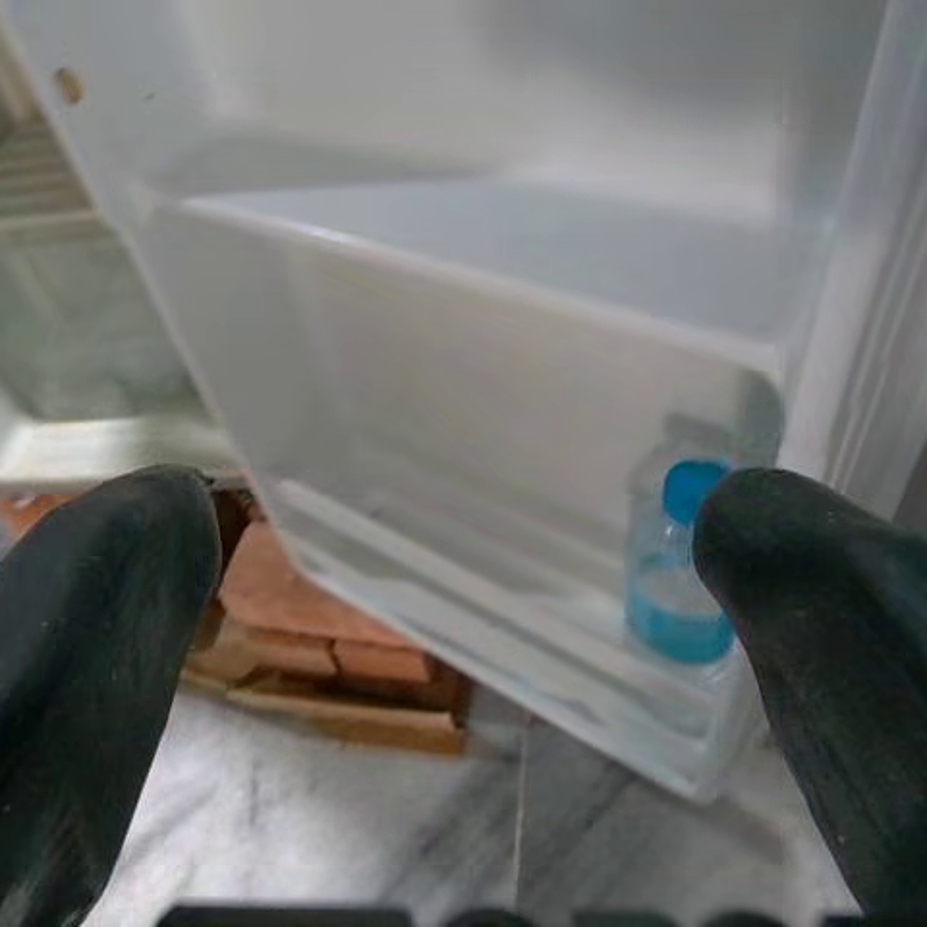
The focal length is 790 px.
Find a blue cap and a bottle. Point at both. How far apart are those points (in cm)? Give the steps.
Blue cap: at (692, 477), depth ~ 34.9 cm
Bottle: at (674, 617), depth ~ 38.5 cm
Offset across the image ~ 6.9 cm
Depth offset = 38.5 - 34.9 = 3.6 cm
Distance = sqrt(offset across the image**2 + depth offset**2) = sqrt(6.9**2 + 3.6**2) = 7.8 cm
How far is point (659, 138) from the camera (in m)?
0.270
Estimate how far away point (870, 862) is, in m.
0.072
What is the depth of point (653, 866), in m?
0.688
